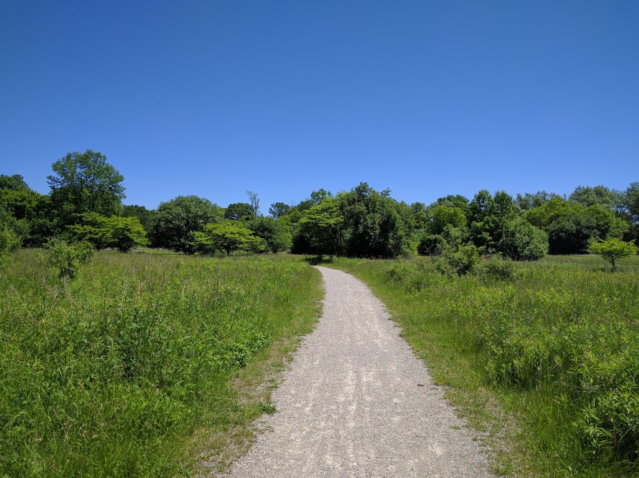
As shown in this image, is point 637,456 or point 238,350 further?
point 238,350

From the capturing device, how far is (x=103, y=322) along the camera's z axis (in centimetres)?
524

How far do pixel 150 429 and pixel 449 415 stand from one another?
12.7 feet

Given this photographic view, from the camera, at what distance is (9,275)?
432 inches

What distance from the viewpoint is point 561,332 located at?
6.02m

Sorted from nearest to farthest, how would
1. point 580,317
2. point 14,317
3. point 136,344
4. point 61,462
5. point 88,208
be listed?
point 61,462
point 136,344
point 14,317
point 580,317
point 88,208

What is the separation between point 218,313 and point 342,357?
335cm

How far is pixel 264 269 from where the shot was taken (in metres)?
18.4

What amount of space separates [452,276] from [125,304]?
43.1ft

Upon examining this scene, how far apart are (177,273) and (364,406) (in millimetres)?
11509

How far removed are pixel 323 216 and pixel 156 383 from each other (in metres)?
35.6

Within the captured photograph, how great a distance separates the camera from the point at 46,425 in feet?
11.7

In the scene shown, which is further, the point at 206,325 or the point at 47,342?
the point at 206,325

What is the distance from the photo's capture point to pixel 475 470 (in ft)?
11.4

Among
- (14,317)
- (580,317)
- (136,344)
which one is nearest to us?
(136,344)

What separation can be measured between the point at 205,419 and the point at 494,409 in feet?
13.3

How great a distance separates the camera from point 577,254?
5244 cm

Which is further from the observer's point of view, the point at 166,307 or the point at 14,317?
the point at 166,307

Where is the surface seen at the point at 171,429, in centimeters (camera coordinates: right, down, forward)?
(-176, 227, 394)

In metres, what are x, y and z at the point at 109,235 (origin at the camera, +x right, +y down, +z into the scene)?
(-27.49, -0.45, 43.19)

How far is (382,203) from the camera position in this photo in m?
41.8

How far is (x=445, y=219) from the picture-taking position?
6838cm

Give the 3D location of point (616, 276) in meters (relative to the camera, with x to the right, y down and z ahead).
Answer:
(13.30, 1.69, 14.79)
